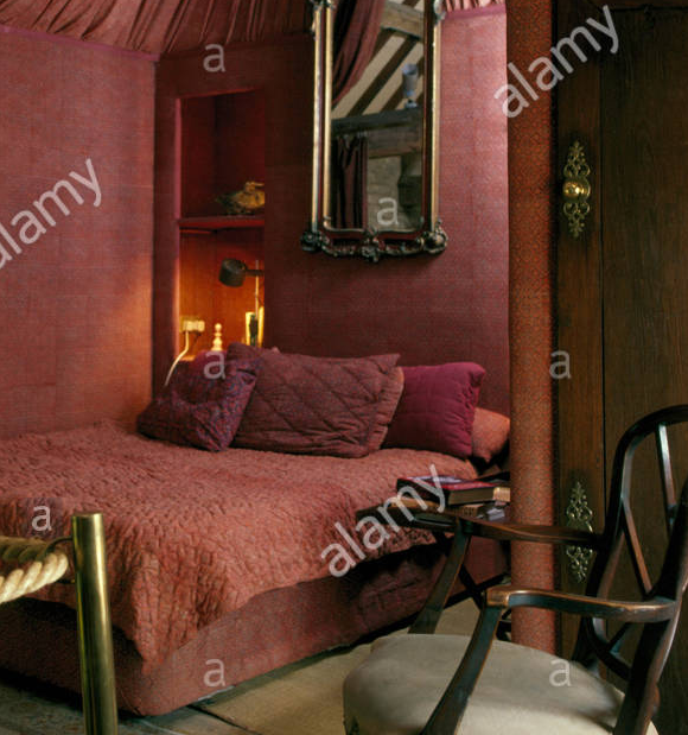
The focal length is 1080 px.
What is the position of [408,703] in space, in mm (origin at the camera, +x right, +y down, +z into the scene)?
(99, 553, 1896)

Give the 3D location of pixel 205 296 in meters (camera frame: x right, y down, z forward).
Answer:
(-0.75, -0.39, 5.84)

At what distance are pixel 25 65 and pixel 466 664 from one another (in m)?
3.75

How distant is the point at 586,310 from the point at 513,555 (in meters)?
0.62

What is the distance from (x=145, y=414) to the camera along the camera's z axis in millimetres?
4605

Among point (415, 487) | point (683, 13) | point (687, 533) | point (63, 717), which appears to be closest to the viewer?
point (687, 533)

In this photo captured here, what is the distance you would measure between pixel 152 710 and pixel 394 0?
311 cm

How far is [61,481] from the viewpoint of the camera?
3491 millimetres

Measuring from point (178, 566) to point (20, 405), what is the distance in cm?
210

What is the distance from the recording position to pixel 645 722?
1.86 metres

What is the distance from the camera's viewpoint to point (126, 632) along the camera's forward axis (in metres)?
2.92

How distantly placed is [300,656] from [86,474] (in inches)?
35.9

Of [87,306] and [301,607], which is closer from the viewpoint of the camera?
[301,607]

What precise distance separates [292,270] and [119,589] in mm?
2463

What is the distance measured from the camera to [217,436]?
14.1 ft

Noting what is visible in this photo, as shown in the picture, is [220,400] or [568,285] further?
[220,400]

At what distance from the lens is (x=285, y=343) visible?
5.15 m

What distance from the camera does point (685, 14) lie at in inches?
104

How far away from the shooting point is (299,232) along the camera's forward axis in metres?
5.08

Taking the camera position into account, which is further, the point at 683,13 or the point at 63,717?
the point at 63,717

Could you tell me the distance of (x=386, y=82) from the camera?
186 inches

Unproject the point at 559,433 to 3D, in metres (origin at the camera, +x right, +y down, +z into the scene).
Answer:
(0.51, 0.15, 2.78)

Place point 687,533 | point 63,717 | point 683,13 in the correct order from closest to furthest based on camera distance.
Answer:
point 687,533
point 683,13
point 63,717
